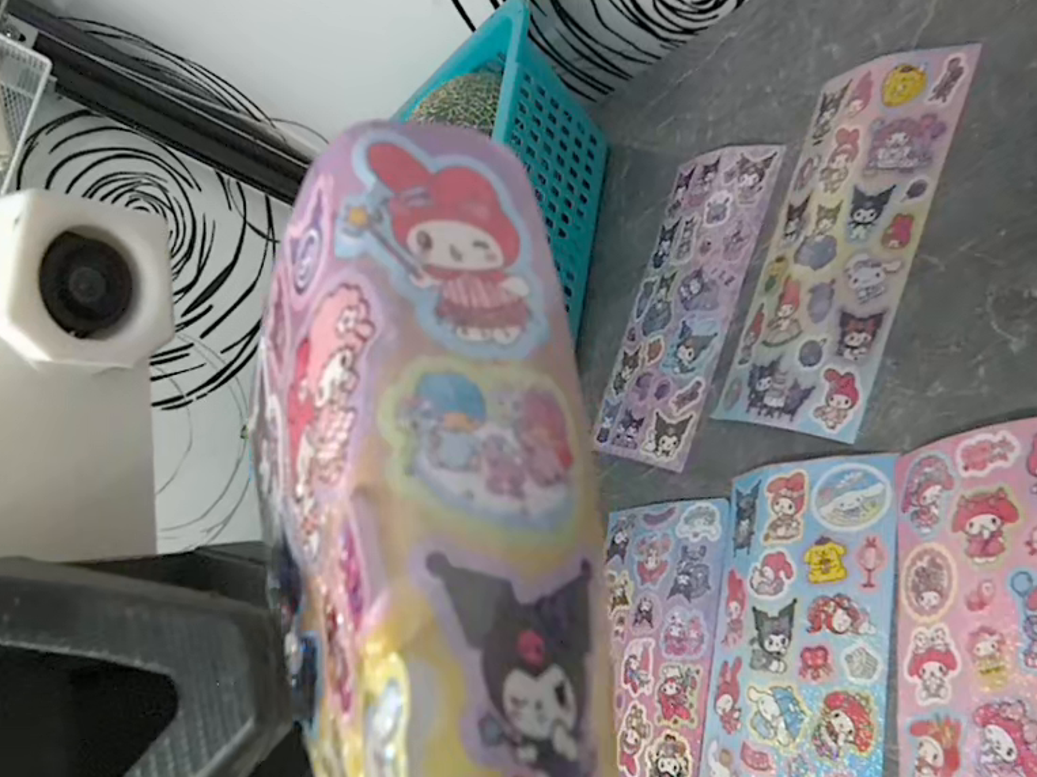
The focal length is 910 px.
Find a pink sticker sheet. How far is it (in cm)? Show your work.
Pixel: (722, 188)
Edges: (635, 459), (735, 147)
Size in pixels = √((735 − 635)² + (459 − 147)²) = 328 px
Real size ≈ 17.3 cm
Distance = focal length × real size / size in pixels = 910 × 17.3 / 328 = 48.0 cm
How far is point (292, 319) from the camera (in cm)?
11.4
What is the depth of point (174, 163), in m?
0.857
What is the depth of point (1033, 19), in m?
0.371
